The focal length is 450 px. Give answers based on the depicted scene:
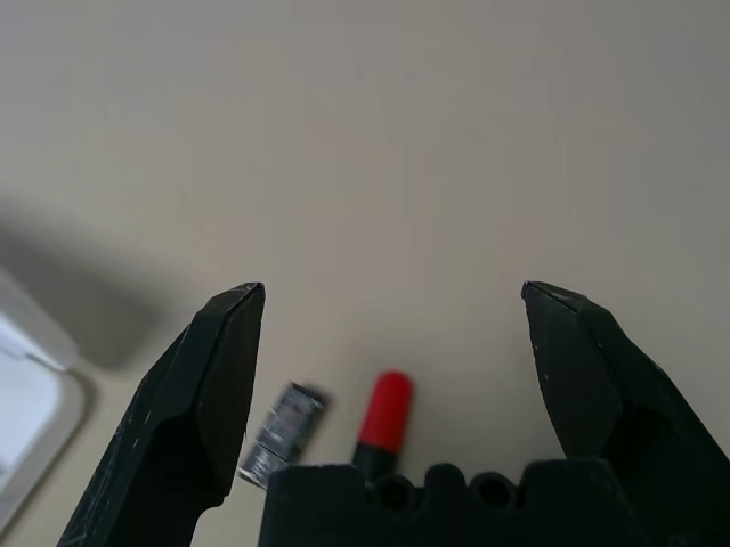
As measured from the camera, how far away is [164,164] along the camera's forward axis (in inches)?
10.37

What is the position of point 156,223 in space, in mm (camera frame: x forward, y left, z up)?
(246, 110, 27)

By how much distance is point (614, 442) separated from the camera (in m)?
0.079

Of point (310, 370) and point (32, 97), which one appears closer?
point (310, 370)

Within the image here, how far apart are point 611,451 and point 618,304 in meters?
0.149

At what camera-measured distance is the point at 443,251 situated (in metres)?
0.226

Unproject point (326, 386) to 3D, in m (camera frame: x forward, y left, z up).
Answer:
(0.201, 0.014, -0.051)

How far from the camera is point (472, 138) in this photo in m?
0.257

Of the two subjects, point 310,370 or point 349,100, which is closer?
point 310,370

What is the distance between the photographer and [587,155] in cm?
24.7

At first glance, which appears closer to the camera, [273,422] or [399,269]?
[273,422]

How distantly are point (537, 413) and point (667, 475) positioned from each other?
12.4 centimetres

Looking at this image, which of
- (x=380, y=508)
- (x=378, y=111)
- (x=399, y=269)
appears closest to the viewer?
(x=380, y=508)

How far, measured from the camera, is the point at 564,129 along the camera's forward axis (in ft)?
0.838

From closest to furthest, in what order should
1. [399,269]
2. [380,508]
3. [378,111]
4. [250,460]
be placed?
[380,508]
[250,460]
[399,269]
[378,111]

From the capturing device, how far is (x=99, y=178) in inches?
10.32

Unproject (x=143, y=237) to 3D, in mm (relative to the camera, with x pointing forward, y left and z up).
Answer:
(243, 117, 19)

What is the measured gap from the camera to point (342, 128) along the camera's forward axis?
0.875 ft

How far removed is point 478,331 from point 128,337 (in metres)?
0.167

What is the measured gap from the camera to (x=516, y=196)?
9.37 inches

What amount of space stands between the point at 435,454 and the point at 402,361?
0.134 feet

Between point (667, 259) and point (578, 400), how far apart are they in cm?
16.7

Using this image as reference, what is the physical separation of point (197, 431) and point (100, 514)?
0.018 m
